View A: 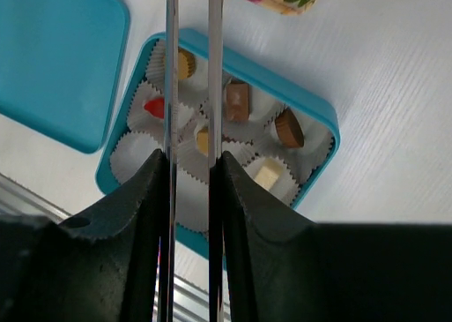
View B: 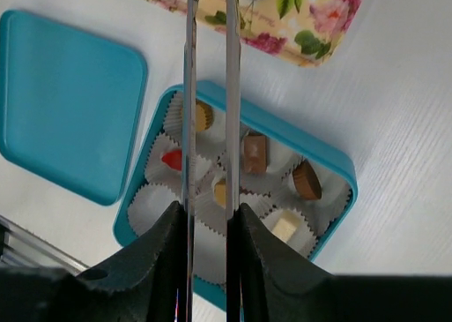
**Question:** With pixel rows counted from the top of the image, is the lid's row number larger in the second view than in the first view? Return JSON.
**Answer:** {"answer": "yes"}

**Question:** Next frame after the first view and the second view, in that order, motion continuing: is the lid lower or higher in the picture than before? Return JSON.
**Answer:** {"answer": "lower"}

